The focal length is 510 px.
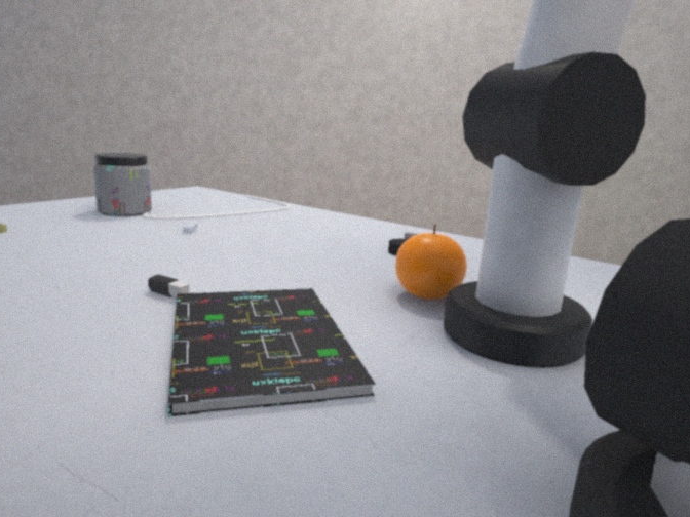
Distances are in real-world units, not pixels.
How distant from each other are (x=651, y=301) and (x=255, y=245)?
57.6cm

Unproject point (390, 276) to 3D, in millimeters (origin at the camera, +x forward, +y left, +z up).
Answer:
(617, -55, -22)

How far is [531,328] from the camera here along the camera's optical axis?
1.303 feet

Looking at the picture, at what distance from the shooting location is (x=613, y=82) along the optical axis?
1.184ft

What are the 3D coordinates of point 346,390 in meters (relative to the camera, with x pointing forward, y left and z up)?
(0.345, -0.001, -0.089)

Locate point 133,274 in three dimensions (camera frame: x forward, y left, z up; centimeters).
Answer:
(56.9, 23.7, -1.8)

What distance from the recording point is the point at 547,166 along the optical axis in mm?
364

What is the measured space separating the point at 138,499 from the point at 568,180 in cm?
33.9

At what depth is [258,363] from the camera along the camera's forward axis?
365 millimetres

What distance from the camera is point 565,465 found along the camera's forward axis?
0.293 metres

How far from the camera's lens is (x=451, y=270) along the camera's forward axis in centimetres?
51.3

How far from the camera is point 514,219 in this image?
15.94 inches

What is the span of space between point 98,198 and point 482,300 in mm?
679

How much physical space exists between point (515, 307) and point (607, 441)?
0.169 metres

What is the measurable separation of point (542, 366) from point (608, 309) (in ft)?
0.682

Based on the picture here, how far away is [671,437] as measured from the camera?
0.646ft

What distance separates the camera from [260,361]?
0.369m

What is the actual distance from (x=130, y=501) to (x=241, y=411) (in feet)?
0.293
